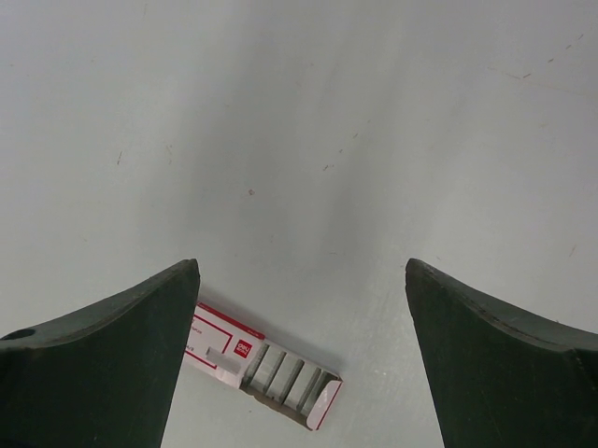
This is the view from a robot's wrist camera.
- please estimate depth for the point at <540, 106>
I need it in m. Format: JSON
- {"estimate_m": 0.254}
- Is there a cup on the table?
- No, there is no cup in view.
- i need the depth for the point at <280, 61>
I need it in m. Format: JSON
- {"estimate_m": 0.265}
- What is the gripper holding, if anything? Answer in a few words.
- Nothing, it is empty
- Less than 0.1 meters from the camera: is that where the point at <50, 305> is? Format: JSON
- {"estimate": false}
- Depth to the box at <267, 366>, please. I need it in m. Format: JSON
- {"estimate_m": 0.252}
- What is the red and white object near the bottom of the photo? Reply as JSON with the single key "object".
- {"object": "small open box with pale bar-shaped pieces inside"}
